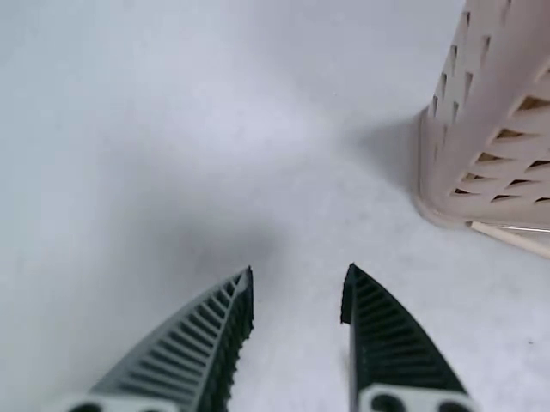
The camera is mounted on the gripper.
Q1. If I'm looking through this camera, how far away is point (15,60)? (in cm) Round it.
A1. Roughly 26 centimetres.

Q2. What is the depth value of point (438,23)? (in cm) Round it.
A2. Roughly 23 centimetres.

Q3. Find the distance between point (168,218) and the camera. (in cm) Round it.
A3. Roughly 21 centimetres.

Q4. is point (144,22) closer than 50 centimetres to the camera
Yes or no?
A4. Yes.

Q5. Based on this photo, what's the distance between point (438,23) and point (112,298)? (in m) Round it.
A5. Roughly 0.24 metres.

